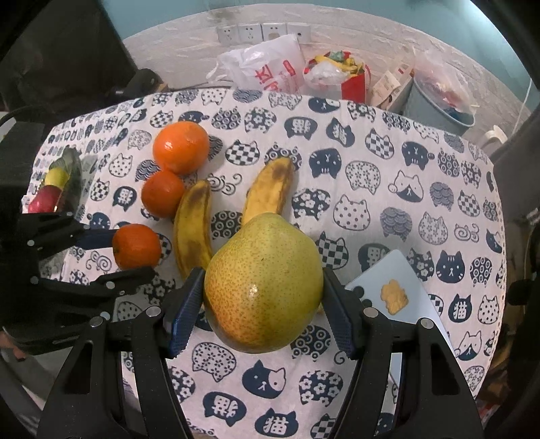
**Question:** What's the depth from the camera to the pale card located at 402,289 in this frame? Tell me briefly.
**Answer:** 6.2 in from the camera.

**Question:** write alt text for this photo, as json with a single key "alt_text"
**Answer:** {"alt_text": "black robot grippers over a table with a cat-print cloth, with oranges, bananas and a large yellow-green fruit"}

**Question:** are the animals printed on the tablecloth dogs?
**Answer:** no, the tablecloth is printed with cats.

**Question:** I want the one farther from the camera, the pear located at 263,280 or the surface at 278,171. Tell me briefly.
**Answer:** The surface at 278,171 is more distant.

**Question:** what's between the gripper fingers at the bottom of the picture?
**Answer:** a rounded yellow-green fruit

